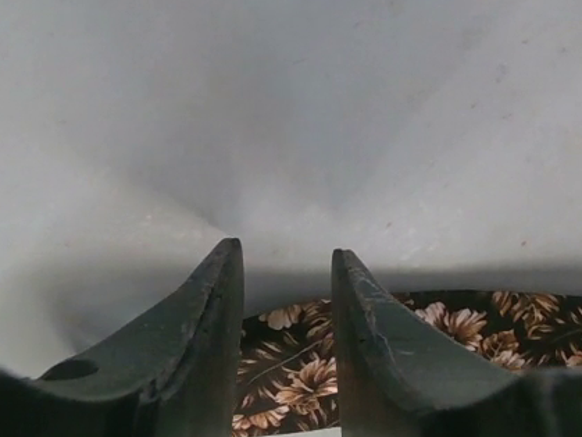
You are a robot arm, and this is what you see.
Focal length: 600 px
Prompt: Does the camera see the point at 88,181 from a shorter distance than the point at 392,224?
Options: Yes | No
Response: Yes

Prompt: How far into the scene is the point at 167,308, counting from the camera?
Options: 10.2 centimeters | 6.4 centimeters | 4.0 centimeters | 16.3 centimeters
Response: 10.2 centimeters

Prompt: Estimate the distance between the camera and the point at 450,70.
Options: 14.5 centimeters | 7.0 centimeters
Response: 14.5 centimeters

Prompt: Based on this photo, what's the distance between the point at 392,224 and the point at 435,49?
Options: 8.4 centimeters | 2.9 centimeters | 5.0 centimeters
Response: 5.0 centimeters

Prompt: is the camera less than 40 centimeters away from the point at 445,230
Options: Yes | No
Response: Yes

